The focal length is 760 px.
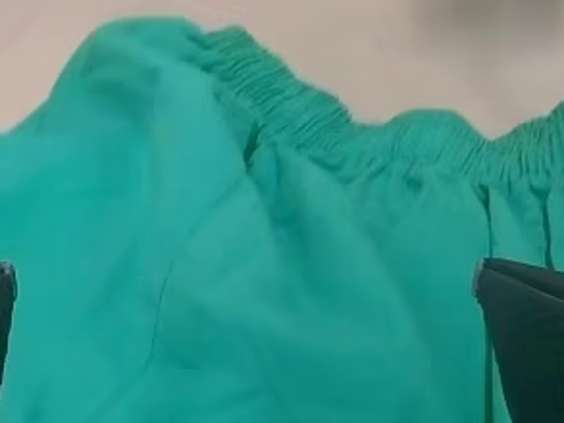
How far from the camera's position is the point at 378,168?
0.891 feet

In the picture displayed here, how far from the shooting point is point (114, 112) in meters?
0.301

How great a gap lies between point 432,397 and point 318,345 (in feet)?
0.103

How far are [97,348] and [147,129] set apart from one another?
0.281ft

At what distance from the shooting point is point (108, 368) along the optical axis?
0.228 m

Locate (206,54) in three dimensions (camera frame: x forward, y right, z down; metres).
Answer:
(0.304, -0.031, -0.063)

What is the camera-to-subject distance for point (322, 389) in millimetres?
198

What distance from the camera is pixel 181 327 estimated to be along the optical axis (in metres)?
0.221

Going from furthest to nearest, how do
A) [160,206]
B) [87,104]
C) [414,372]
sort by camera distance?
[87,104] → [160,206] → [414,372]

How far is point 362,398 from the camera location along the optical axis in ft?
0.634

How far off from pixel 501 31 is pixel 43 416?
26.6 centimetres

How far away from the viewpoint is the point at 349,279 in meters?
0.217

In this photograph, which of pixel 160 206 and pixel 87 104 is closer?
pixel 160 206

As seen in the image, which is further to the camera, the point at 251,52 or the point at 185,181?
the point at 251,52

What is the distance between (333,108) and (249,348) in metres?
0.130

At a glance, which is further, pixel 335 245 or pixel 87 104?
pixel 87 104

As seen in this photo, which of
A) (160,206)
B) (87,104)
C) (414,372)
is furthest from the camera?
(87,104)

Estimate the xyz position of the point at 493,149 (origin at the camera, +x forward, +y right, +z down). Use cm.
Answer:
(27.3, 7.2, -2.1)

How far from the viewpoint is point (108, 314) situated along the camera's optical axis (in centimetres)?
24.4

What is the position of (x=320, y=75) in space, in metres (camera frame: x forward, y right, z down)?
(0.356, 0.017, -0.063)

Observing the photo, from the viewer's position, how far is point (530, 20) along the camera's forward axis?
0.366 metres

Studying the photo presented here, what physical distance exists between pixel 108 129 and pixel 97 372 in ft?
0.365
